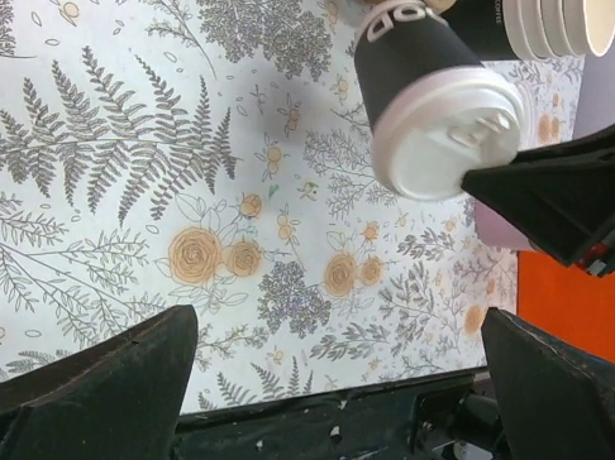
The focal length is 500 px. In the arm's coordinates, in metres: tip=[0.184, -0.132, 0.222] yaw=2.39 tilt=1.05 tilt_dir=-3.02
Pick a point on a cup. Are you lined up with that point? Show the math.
Cup: at (424, 92)
Where the gripper would land, going straight down: (79, 254)
Offset right in the picture ≈ 0.115 m
Offset up in the picture ≈ 0.087 m
Picture right, in the arm's axes = (cos(yaw), sin(yaw)) = (cos(2.39), sin(2.39)) = (-0.731, 0.683)
Picture up, in the arm's axes = (-sin(yaw), cos(yaw)) = (-0.683, -0.731)
Move = offset right × picture right + offset up × picture up = 0.115 × (-0.731, 0.683) + 0.087 × (-0.683, -0.731) = (-0.143, 0.015) m
Target = tip + move = (0.184, -0.132) + (-0.143, 0.015) = (0.041, -0.117) m
Distance to move = √((-0.143)² + 0.015²) = 0.144 m
Lined up (within 0.02 m)? 0.144 ≥ 0.02, so no
